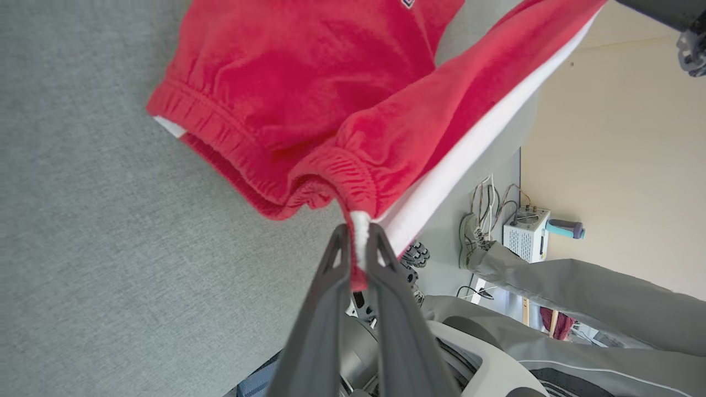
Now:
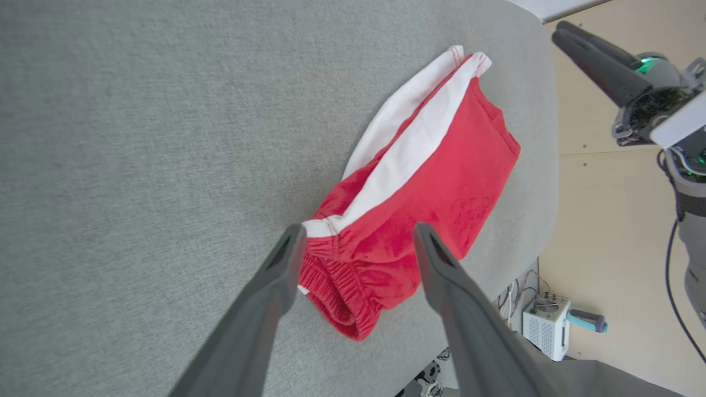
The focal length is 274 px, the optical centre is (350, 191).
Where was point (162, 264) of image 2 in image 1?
[55, 76]
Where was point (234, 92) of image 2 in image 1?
out of view
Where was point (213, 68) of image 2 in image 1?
out of view
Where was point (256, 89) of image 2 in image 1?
out of view
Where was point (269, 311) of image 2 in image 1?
on the gripper
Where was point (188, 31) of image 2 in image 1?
out of view
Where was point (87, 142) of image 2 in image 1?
out of view
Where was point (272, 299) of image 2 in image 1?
on the gripper
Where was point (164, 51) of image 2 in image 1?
out of view
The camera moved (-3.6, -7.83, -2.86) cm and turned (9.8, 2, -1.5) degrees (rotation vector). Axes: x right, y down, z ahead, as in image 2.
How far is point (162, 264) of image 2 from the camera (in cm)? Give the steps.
Same point in image 1: (55, 76)
Lens distortion: too large to triangulate
Depth ≈ 15.2 cm
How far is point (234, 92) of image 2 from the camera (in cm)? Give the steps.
Same point in image 1: out of view, so can't triangulate
Depth ≈ 17.5 cm
